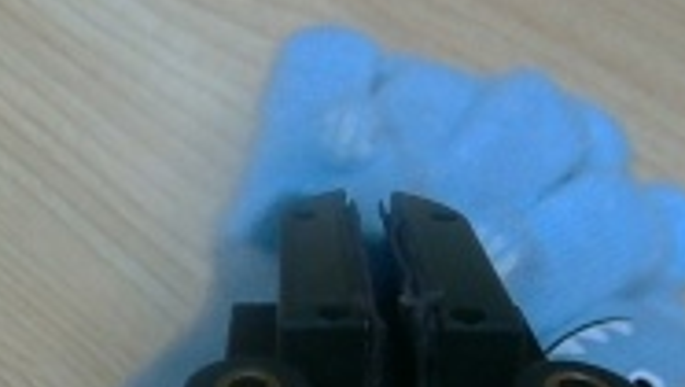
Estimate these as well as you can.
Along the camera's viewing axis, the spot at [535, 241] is 11.7 cm out.
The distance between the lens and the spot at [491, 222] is 11.9 cm.
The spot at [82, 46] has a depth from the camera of 17.4 cm.
